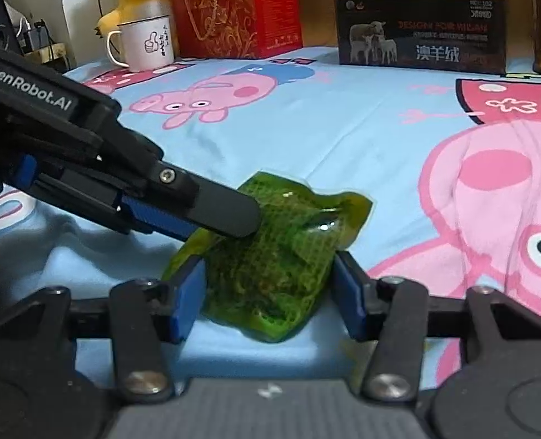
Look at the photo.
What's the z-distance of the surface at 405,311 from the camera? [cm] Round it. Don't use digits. nine centimetres
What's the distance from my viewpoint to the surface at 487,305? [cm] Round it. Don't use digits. eight centimetres
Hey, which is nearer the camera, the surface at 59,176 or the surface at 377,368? the surface at 377,368
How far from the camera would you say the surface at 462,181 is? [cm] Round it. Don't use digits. twenty-one centimetres
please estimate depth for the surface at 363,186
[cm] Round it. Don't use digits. twenty-three centimetres
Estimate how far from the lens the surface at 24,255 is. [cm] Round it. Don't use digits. twenty-one centimetres
